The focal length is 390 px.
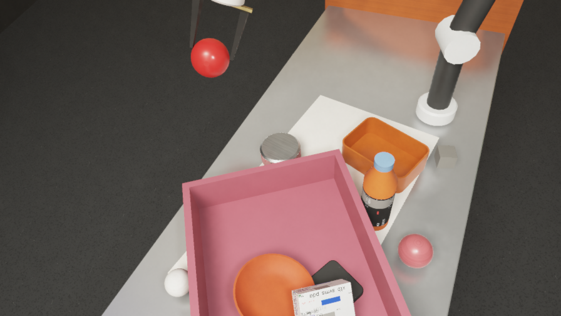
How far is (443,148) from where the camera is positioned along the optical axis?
0.777 m

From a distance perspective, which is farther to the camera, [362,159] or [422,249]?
[362,159]

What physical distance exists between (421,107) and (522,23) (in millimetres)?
1843

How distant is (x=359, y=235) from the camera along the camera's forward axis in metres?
0.675

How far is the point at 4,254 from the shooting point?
1.514m

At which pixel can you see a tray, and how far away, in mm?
(388, 141), 834 mm

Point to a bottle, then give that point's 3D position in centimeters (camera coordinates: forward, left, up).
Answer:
(379, 190), at (61.5, -15.6, -5.1)

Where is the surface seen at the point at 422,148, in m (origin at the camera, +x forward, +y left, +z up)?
(0.772, -0.280, 0.019)

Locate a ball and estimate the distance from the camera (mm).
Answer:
(177,282), 628 mm

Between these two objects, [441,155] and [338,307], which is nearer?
[338,307]

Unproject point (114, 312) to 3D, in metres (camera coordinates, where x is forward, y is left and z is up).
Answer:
(0.651, 0.276, -0.257)

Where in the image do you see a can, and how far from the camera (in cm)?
[280,148], 80.7 cm

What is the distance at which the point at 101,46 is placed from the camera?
7.960 feet

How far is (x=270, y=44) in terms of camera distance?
7.493 feet

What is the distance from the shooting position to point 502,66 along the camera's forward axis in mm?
1988

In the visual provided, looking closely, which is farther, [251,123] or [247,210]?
[251,123]

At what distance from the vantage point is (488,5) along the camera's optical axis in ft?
2.178

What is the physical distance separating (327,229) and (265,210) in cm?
12.5

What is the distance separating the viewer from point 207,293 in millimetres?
653

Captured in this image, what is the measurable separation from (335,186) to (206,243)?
26.9 cm

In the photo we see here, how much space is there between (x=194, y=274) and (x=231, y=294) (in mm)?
85
